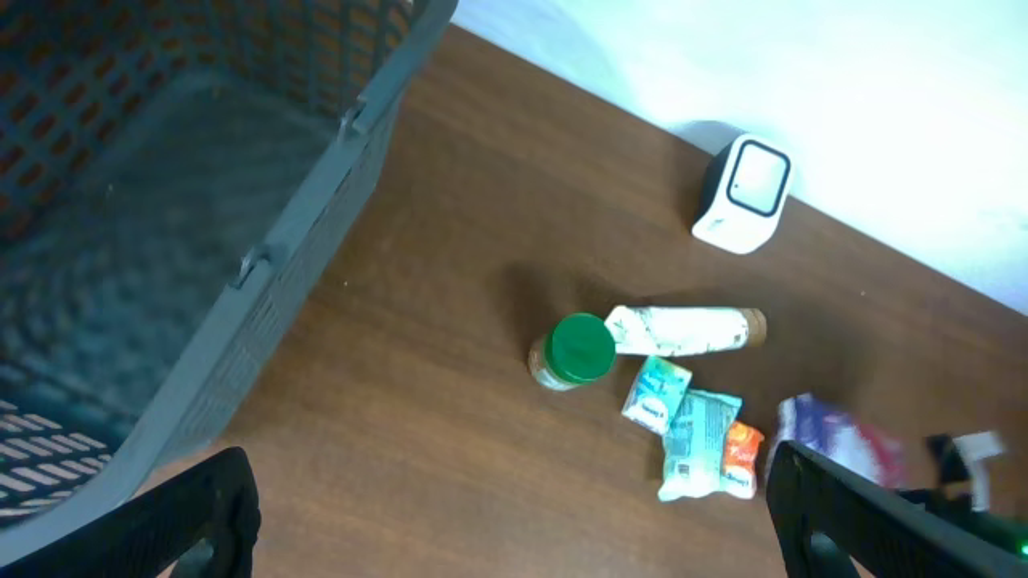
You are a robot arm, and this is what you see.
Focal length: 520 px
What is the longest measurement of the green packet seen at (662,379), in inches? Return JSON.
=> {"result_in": 3.1}
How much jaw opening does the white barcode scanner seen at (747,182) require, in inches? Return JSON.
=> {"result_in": 3.8}
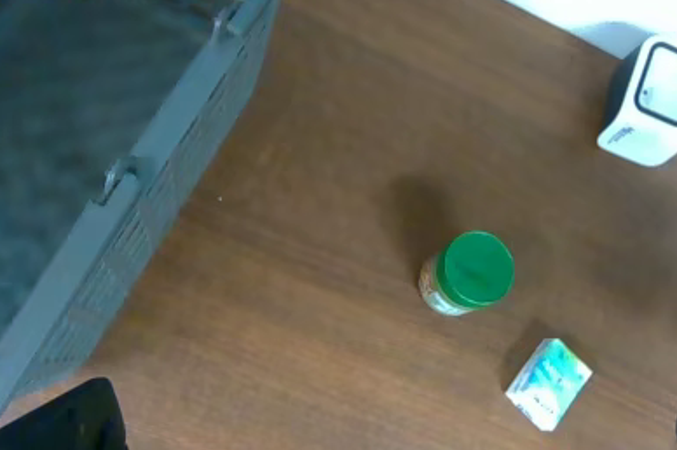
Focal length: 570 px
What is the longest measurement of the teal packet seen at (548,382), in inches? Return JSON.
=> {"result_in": 3.0}
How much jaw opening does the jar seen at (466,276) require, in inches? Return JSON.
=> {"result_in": 2.5}
